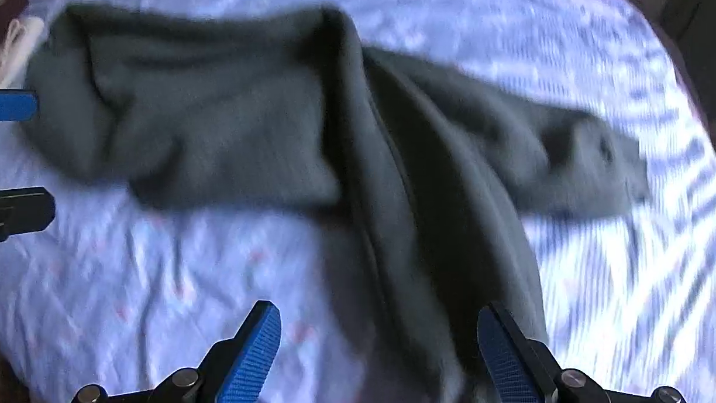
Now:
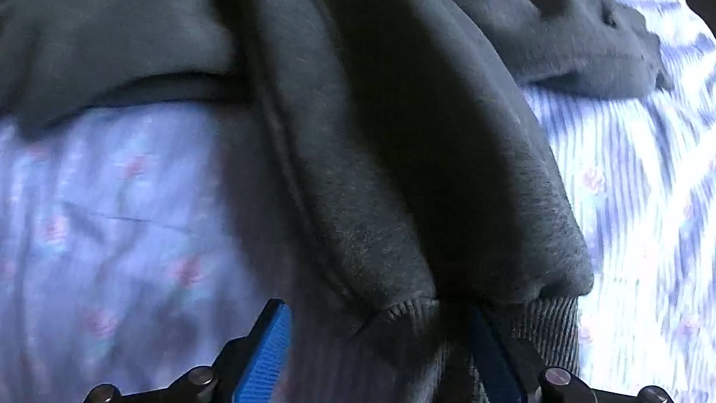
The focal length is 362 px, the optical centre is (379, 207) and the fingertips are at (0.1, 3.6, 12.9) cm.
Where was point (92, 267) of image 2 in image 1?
[219, 324]
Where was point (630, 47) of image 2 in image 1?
[617, 179]
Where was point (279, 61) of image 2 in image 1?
[375, 212]
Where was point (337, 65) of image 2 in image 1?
[410, 216]
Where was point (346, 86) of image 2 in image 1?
[418, 236]
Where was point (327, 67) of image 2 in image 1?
[406, 221]
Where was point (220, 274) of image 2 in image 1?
[323, 338]
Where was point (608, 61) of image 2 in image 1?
[594, 202]
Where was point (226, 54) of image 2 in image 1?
[335, 192]
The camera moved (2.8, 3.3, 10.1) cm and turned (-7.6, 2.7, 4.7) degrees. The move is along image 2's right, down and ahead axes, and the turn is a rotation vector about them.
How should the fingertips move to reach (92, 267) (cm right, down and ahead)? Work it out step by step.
In image 1: (219, 324)
Lens distortion: too large to triangulate
Depth: about 14.3 cm
Right of the camera: about -15.0 cm
Down from the camera: about 3.2 cm
From the fingertips = (right, down, depth) - fingertips = (-15.0, 3.2, 14.3) - (0.1, 3.6, 12.9) = (-15.1, -0.4, 1.4) cm
Is that point where the fingertips would close? no
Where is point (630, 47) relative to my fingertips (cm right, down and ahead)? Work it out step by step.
In image 1: (617, 179)
Lens distortion: too large to triangulate
Depth: about 18.9 cm
Right of the camera: about 17.5 cm
Down from the camera: about -11.1 cm
From the fingertips = (right, down, depth) - fingertips = (17.5, -11.1, 18.9) - (0.1, 3.6, 12.9) = (17.4, -14.7, 6.0) cm
Is that point where the fingertips would close? no
